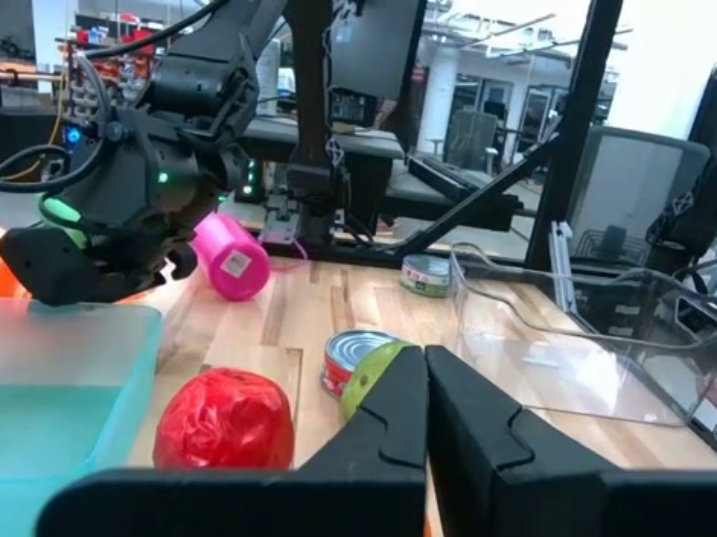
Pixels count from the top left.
How far should you strafe to line up with the can at column 350, row 344 in cm? Use a full sentence.
Answer: Measured left/right from the fingertips, the can at column 350, row 344 sits 3.8 cm left.
how much further forward from the jaw tips to the can at column 350, row 344
Answer in cm. Use a full sentence.
Answer: The can at column 350, row 344 lies ahead of the gripper tips, along the gripper axis, by 30.2 cm.
